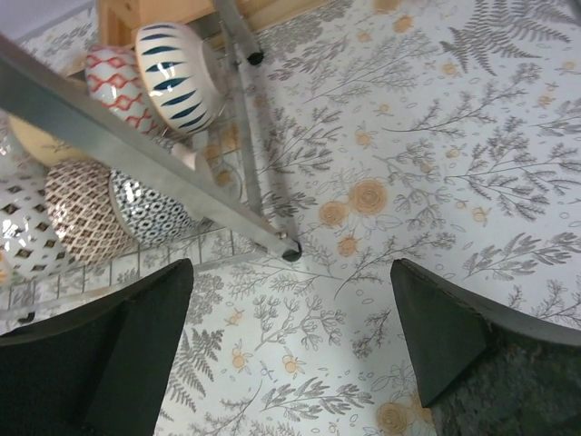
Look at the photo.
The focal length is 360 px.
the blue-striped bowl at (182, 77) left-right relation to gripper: left
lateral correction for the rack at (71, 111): left
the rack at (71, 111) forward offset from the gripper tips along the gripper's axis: 23 mm
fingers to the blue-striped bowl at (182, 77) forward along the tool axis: 227 mm
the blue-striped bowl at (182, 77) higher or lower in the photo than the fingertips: higher
